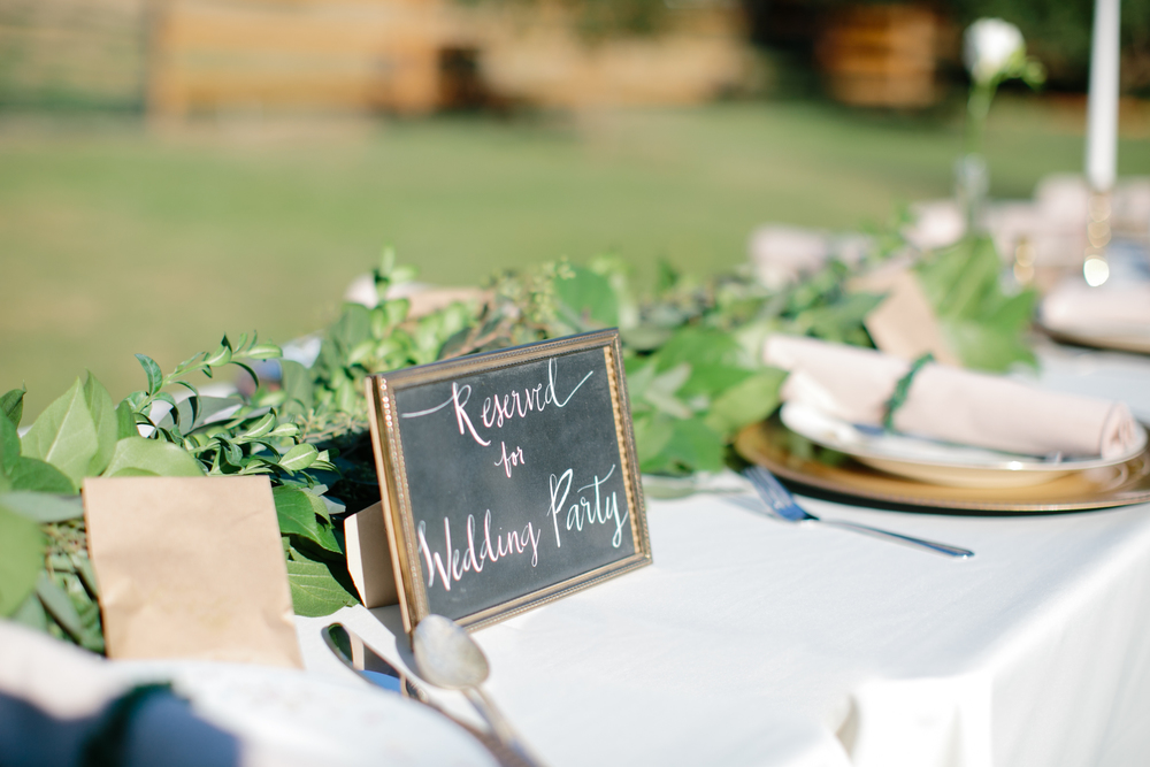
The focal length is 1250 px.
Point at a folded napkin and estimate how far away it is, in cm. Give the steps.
Pixel: (950, 400)
Opposite edges: (764, 359), (1136, 442)
Size in pixels = sqrt((1136 - 764)^2 + (442 - 359)^2) = 381 px
Real size ≈ 25.7 cm
Depth = focal length * real size / size in pixels = 1250 * 25.7 / 381 = 84.3 cm
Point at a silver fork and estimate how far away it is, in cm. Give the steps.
Pixel: (798, 514)
Opposite edges: (743, 475), (973, 555)
Size in pixels = sqrt((973 - 743)^2 + (555 - 475)^2) = 244 px
Real size ≈ 15.1 cm
Depth = focal length * real size / size in pixels = 1250 * 15.1 / 244 = 77.4 cm
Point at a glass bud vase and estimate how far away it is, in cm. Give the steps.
Pixel: (972, 189)
Opposite edges: (971, 152), (974, 231)
Size in pixels = sqrt((974 - 971)^2 + (231 - 152)^2) = 79 px
Real size ≈ 8.9 cm
Depth = focal length * real size / size in pixels = 1250 * 8.9 / 79 = 140.8 cm
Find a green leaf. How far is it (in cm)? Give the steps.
Pixel: (978, 305)
Opposite edges: (945, 248), (1011, 365)
Size in pixels = sqrt((1011 - 945)^2 + (365 - 248)^2) = 134 px
Real size ≈ 11.5 cm
Depth = focal length * real size / size in pixels = 1250 * 11.5 / 134 = 107.3 cm
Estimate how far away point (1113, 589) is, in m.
0.690
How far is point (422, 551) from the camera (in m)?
0.613
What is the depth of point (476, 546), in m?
0.632
